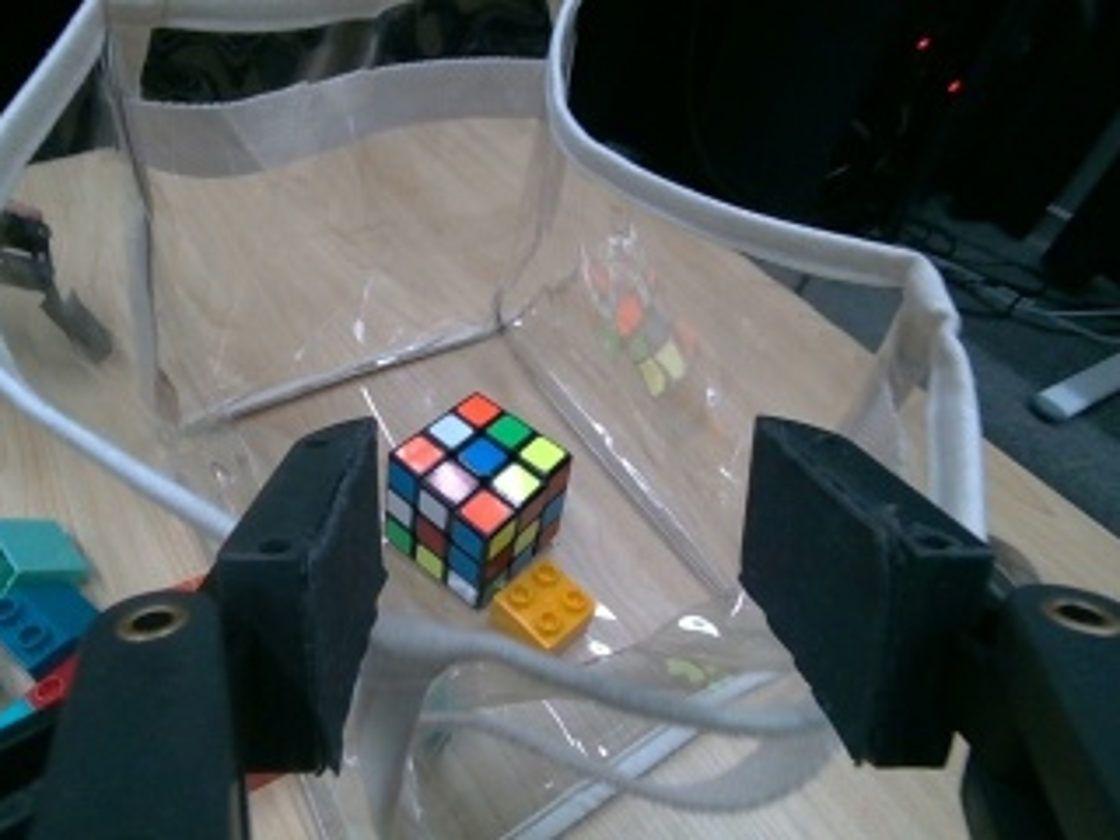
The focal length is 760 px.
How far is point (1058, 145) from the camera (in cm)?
185.1
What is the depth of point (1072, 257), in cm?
180.4
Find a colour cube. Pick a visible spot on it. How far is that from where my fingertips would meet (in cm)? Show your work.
Where the fingertips would meet: at (559, 464), depth ~ 11.2 cm
Colour cube: at (477, 470), depth ~ 30.3 cm
Forward = object depth - fingertip depth = 30.3 - 11.2 = 19.1 cm
Right of the fingertips ~ -1.7 cm
Down from the fingertips ~ 1.4 cm
Straight-line distance = sqrt(forward**2 + right**2 + down**2) = sqrt(19.1**2 + (-1.7)**2 + 1.4**2) = 19.2 cm
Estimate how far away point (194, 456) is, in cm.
36.4
